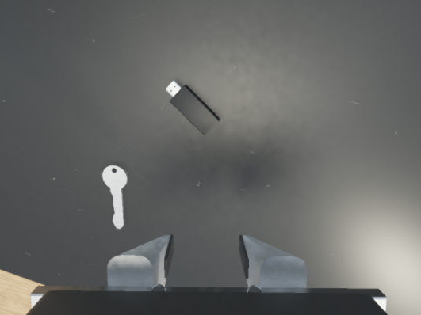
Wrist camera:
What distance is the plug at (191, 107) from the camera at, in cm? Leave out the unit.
18.1
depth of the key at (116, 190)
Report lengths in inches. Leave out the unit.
8.4
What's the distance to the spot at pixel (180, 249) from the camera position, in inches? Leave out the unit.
8.9
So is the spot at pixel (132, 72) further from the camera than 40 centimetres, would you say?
No.
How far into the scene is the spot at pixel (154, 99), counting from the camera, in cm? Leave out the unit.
18.9
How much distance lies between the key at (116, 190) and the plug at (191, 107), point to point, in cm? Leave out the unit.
8.7
